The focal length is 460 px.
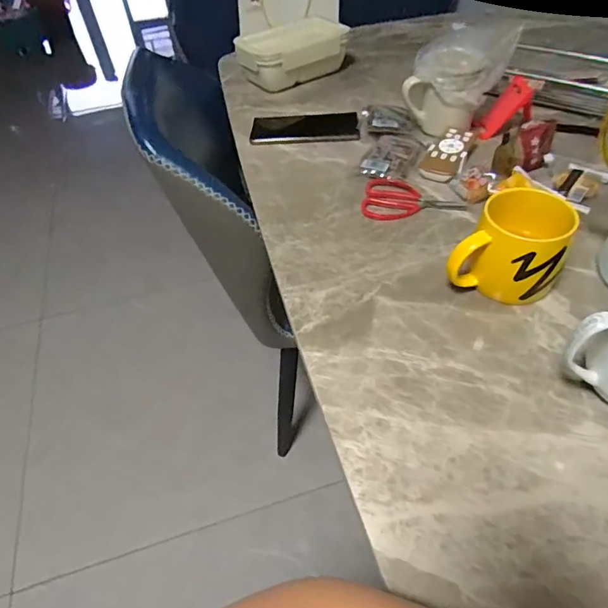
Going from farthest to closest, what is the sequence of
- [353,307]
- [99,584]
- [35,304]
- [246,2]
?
[35,304] > [246,2] > [99,584] > [353,307]

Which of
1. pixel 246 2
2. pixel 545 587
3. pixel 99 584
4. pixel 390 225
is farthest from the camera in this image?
pixel 246 2

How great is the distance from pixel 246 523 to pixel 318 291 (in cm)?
79.2

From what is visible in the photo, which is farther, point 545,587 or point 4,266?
point 4,266

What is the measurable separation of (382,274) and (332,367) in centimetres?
12.9

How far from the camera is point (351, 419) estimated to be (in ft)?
1.239

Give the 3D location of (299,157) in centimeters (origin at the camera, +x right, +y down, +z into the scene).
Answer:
(-0.6, -21.2, 66.9)

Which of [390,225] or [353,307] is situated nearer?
[353,307]

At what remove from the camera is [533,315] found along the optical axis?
1.445 feet

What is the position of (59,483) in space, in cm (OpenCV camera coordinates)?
(-57.9, 42.7, 109.5)

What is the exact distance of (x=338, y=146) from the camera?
2.214 ft

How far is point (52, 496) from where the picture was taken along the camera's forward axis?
3.526 ft

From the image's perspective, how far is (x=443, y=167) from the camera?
0.595 meters

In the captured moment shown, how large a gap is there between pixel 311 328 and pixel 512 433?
0.193 m

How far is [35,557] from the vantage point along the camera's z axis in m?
0.987

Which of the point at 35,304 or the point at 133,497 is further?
the point at 35,304

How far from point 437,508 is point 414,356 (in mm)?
132

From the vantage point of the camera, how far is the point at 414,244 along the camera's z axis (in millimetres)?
517

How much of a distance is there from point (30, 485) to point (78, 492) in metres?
0.117

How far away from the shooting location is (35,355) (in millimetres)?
1370

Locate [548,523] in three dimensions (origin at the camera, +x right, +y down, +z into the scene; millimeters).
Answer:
(169, 152, 319)

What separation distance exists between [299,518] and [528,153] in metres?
0.863

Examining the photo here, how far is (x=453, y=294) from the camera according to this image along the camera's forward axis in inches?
18.27
